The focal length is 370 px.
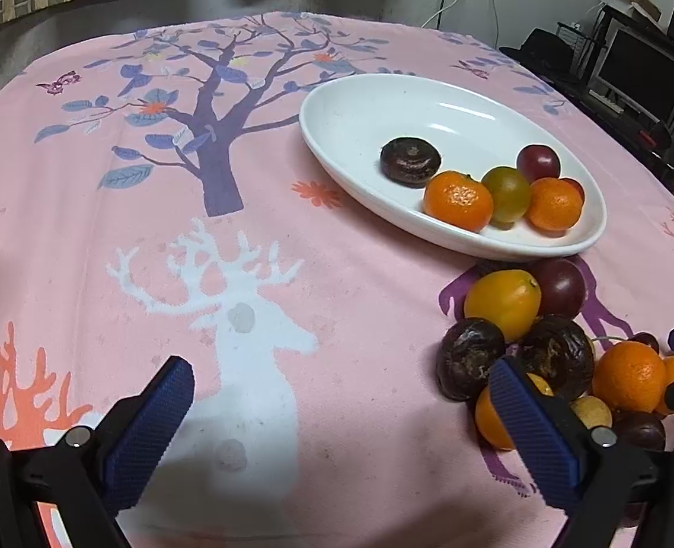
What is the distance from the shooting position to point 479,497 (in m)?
0.126

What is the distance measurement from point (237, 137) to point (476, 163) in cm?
20.1

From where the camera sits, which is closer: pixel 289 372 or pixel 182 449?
pixel 182 449

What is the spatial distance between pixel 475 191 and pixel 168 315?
181mm

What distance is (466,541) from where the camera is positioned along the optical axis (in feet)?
0.370

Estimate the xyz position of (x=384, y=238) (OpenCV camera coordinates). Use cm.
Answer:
(2.8, -2.1, 21.2)

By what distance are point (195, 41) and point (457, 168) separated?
1.384ft

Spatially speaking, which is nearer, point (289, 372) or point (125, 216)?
point (289, 372)

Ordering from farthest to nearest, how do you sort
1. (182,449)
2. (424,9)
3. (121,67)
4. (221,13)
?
(424,9)
(221,13)
(121,67)
(182,449)

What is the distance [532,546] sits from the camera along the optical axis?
10.8 cm

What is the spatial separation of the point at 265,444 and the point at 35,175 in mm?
269

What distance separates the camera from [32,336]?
13.8 centimetres

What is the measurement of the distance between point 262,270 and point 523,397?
5.59 inches

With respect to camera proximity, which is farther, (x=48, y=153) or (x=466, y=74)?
(x=466, y=74)

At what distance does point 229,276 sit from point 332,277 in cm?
5.4

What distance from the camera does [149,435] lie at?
0.258 feet

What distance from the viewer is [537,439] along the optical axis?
7.5cm

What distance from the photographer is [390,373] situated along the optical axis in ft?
0.538

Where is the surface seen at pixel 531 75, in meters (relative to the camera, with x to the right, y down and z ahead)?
(0.349, -0.352, 0.515)

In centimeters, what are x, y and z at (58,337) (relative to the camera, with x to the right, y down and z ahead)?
(-13.9, 3.3, 14.2)

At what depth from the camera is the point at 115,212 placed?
0.660ft

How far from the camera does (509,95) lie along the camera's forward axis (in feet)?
1.446

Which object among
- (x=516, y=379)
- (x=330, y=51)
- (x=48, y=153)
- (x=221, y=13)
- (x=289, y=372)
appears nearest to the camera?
(x=516, y=379)
